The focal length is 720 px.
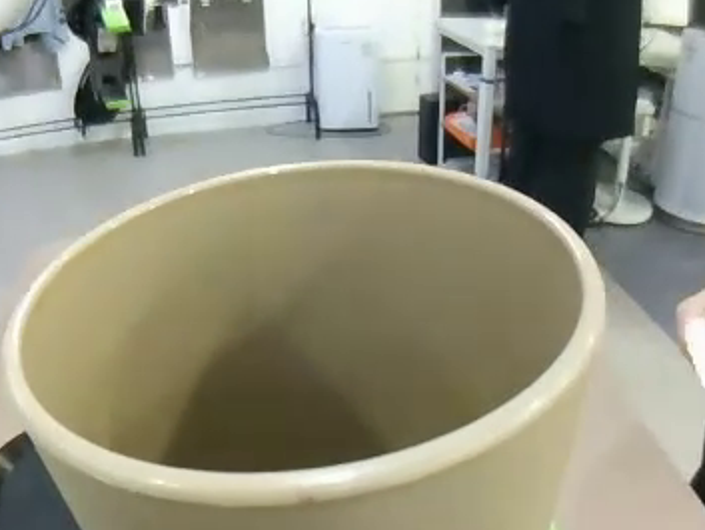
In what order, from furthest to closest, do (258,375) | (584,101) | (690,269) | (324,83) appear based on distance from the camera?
1. (324,83)
2. (690,269)
3. (584,101)
4. (258,375)

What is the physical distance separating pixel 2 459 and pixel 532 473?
21.89 inches

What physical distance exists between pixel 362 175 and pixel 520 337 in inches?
1.52

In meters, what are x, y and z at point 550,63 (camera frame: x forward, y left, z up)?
(2.061, -0.586, 0.607)

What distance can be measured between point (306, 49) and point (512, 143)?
2.021m

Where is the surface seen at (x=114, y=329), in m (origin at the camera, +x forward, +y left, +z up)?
(0.115, 0.039, -0.010)

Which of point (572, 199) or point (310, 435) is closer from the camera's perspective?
point (310, 435)

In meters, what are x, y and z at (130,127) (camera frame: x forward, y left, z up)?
(4.070, 1.280, 0.825)

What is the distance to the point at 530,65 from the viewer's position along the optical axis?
212.8 centimetres

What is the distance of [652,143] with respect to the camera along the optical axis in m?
3.364

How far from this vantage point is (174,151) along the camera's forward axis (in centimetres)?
389.5

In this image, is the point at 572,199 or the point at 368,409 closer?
the point at 368,409

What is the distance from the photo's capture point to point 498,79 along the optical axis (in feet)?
9.578

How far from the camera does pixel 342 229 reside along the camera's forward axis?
0.426 ft

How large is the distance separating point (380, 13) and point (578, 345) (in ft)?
14.073

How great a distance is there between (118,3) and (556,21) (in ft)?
5.332

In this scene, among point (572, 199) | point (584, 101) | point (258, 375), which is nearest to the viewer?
point (258, 375)

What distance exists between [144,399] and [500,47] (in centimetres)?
299.6

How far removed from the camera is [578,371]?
0.249 ft

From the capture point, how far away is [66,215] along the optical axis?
10.539 ft

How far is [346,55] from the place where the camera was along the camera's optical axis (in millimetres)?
3936

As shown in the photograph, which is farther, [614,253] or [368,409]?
[614,253]

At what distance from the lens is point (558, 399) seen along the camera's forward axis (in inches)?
2.90
